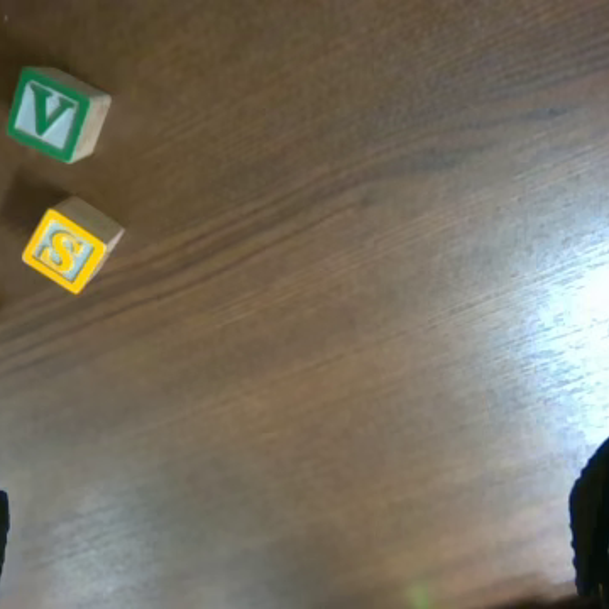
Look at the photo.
Input: Say the depth of the green-faced cube at (60,109). [cm]
Output: 22.7 cm
Input: Distance of the yellow-faced cube at (75,237) relative to the green-faced cube at (60,109)? [cm]
Output: 5.5 cm
Input: For a 1.8 cm opening, is the yellow-faced cube at (75,237) narrow enough? Reply YES or NO.
Output: NO
